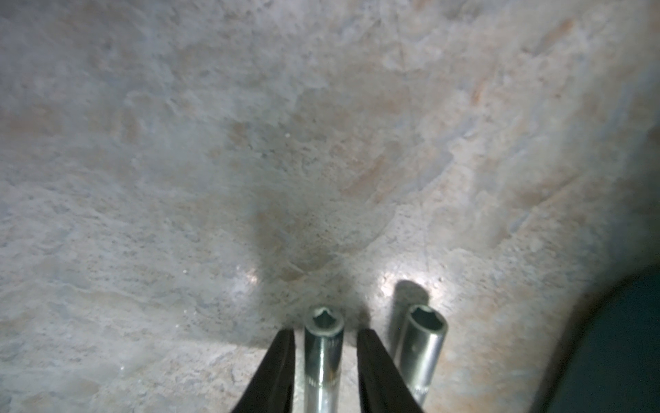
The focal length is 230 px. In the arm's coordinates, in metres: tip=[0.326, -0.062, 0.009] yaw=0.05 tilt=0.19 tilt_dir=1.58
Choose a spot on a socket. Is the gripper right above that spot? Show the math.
Socket: pixel (323, 360)
Where the gripper would land: (326, 341)
Offset right in the image ~ -0.001 m
Offset up in the image ~ 0.003 m
Image right, in the arm's axes = (cos(yaw), sin(yaw)) = (cos(0.05), sin(0.05)) = (0.999, 0.050)
Image up, in the arm's axes = (-sin(yaw), cos(yaw)) = (-0.050, 0.999)
Move = offset right * image right + offset up * image up = -0.001 * (0.999, 0.050) + 0.003 * (-0.050, 0.999) = (-0.001, 0.003) m
New position = tip + move = (0.326, -0.062) + (-0.001, 0.003) = (0.325, -0.059) m
Length of the move = sqrt((-0.001)**2 + 0.003**2) = 0.003 m
Lined up (within 0.02 m)? 0.003 < 0.02, so yes
